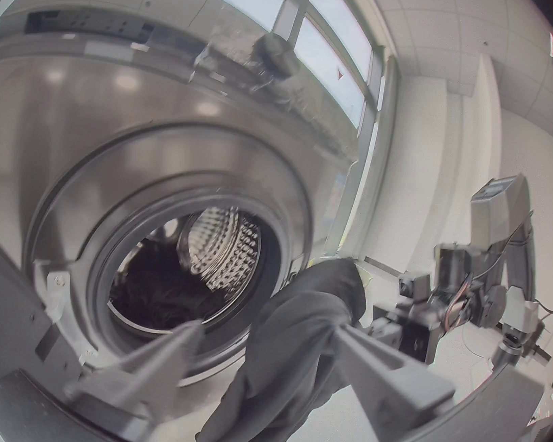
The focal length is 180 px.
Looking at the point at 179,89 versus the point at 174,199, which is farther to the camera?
the point at 174,199

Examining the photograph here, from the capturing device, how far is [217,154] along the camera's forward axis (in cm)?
17.4

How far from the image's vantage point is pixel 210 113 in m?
0.142

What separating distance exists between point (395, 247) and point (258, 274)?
7.682 ft

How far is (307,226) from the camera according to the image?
34.5 cm

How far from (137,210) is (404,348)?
30.3cm

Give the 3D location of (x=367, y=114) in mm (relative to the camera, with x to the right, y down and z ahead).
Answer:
(1089, -1258, 1802)

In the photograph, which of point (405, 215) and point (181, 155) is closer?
point (181, 155)

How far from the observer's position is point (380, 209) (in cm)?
216.0

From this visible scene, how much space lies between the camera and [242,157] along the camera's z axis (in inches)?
7.77

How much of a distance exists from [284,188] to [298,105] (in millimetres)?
118

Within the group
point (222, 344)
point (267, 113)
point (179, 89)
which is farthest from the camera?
point (222, 344)

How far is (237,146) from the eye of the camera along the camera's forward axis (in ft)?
0.612

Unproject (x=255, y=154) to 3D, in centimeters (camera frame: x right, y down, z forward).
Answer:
(-2.5, -8.2, 20.8)

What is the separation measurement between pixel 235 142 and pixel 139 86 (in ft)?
0.357

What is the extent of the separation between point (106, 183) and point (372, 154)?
232.9cm

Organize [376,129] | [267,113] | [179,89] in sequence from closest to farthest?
[179,89], [267,113], [376,129]

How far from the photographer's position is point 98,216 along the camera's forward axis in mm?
105

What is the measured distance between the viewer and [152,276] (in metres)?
0.378

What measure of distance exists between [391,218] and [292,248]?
7.468ft

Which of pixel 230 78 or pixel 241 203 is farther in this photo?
pixel 241 203

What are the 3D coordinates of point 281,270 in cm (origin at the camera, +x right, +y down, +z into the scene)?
(1.1, 9.6, 33.4)

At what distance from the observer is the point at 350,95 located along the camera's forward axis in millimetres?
1534
